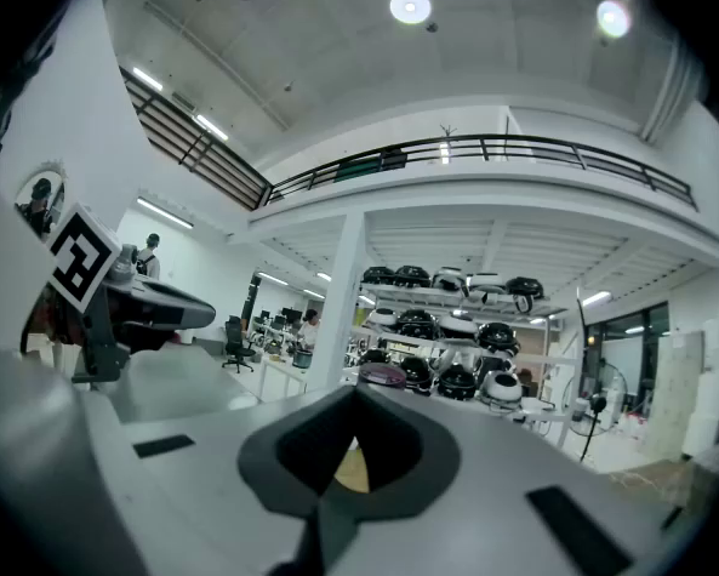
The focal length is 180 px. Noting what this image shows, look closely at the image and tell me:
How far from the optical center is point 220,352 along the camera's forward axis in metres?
3.513

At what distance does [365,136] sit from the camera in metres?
3.170

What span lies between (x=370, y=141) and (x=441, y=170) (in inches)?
106.18

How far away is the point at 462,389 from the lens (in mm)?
1174

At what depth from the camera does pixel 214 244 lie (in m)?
3.511

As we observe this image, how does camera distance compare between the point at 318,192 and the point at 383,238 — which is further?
the point at 383,238

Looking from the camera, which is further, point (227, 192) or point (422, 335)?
point (227, 192)

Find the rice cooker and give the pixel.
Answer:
(383,372)

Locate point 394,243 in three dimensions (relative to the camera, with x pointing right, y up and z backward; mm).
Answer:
(573, 732, -2920)

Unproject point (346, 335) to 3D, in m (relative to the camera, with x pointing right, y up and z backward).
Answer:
(-0.127, -0.452, -1.711)

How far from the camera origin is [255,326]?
597.9 cm

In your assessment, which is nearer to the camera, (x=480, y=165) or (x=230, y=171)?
(x=480, y=165)

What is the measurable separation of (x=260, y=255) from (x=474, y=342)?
5055 millimetres

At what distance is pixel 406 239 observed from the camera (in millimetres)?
2714

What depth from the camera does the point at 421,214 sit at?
5.624ft

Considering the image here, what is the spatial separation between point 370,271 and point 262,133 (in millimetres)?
5342

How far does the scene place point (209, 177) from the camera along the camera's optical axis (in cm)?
239.8

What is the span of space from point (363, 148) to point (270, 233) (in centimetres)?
271.0
